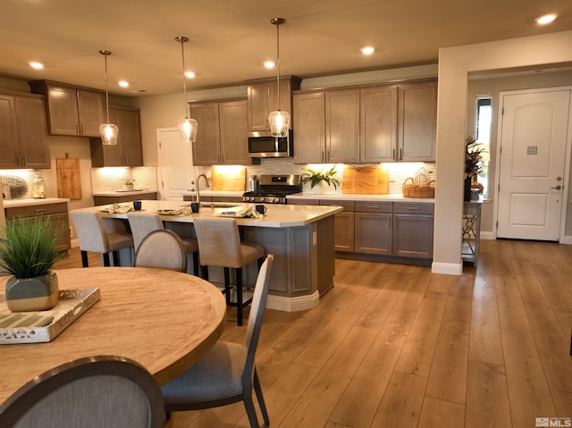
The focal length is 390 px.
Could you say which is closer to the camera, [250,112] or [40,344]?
[40,344]

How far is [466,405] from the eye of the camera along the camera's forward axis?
6.93 ft

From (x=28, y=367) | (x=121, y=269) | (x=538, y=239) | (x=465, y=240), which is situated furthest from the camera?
(x=538, y=239)

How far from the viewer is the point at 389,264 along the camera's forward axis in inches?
199

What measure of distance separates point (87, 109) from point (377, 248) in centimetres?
491

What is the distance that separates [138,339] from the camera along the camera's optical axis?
1285 millimetres

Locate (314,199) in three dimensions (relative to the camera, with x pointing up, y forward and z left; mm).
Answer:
(197, 5402, -388)

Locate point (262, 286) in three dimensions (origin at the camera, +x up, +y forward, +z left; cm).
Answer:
(-30, 161, 10)

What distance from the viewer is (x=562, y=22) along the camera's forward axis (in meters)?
3.55

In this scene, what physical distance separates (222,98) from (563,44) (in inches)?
174

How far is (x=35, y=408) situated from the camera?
0.74 metres

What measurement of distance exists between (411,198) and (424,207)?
0.69ft

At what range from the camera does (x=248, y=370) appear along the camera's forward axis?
1.57 meters

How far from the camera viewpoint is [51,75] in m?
5.36

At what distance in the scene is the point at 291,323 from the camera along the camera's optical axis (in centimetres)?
323

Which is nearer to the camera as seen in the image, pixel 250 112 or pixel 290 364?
pixel 290 364

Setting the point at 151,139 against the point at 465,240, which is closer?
the point at 465,240

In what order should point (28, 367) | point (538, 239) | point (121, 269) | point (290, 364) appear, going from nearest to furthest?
1. point (28, 367)
2. point (121, 269)
3. point (290, 364)
4. point (538, 239)

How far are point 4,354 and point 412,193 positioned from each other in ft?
15.2

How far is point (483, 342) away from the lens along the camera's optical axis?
2826 millimetres

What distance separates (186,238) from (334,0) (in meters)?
2.46

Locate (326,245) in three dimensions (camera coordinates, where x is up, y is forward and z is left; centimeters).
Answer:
(-31, 387, -40)

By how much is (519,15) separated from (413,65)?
1.86 m
